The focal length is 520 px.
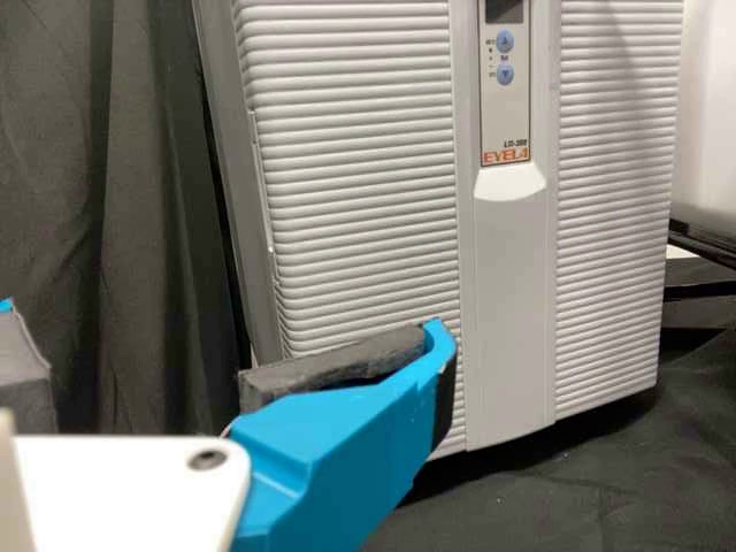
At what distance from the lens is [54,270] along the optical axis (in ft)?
2.394

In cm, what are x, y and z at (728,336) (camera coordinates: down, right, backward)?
(7.2, 40.9, -58.4)

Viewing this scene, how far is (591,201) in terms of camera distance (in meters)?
0.388

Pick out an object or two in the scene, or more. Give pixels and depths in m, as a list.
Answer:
- ribbed incubator door (358, 207): 0.323 m

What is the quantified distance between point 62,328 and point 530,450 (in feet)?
2.108

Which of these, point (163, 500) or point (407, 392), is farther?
point (407, 392)

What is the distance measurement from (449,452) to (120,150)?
619 millimetres

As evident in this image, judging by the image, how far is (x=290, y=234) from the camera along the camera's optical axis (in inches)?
12.34

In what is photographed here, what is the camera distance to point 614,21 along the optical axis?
1.177 ft

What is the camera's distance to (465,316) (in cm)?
37.0

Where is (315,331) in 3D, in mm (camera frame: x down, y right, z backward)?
(39, -31, -333)

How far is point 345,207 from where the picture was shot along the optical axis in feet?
1.053

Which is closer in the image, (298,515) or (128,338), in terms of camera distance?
(298,515)

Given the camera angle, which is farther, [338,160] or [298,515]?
[338,160]

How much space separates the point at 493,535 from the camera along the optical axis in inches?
14.22

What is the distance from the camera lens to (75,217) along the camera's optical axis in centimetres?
73.9

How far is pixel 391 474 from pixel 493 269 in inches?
11.25

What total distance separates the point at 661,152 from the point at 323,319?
286 millimetres
